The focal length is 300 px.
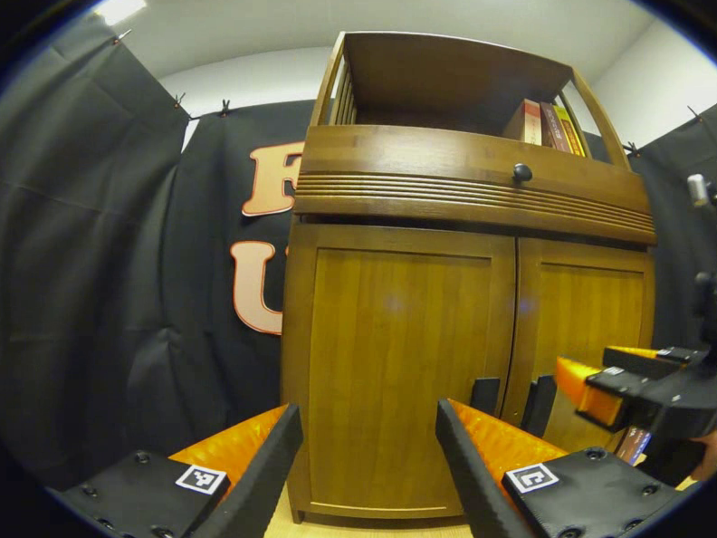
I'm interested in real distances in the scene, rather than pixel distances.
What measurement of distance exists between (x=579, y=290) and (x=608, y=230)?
10.8 centimetres

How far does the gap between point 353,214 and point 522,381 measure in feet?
1.057

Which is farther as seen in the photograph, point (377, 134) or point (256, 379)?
point (256, 379)

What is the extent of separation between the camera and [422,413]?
1.009 ft

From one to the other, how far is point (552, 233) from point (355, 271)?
260 mm

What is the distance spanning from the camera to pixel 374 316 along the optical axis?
324 millimetres

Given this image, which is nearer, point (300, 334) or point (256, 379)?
point (300, 334)

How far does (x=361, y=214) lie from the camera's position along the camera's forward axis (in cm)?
32.8

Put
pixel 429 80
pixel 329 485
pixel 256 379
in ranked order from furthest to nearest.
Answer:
pixel 256 379, pixel 429 80, pixel 329 485

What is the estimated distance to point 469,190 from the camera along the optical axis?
0.322 metres

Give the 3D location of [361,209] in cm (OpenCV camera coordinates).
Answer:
(0.3, -7.8, 32.8)

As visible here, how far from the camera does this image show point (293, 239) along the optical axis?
1.116 feet

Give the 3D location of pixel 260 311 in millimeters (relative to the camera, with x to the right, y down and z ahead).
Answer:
(-308, 148, 860)

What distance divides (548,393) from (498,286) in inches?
6.95

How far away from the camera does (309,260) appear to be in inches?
13.14

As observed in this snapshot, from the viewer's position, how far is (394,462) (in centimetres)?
30.3

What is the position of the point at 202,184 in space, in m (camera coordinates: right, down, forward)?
(-0.590, -0.364, 0.938)

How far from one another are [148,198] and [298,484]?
3.280 ft

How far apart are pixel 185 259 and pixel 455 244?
904 millimetres

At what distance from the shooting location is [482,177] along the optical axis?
0.323 m

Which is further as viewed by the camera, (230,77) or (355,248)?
(230,77)

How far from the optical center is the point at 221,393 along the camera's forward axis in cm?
89.7

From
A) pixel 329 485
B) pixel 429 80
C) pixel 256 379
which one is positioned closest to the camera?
pixel 329 485
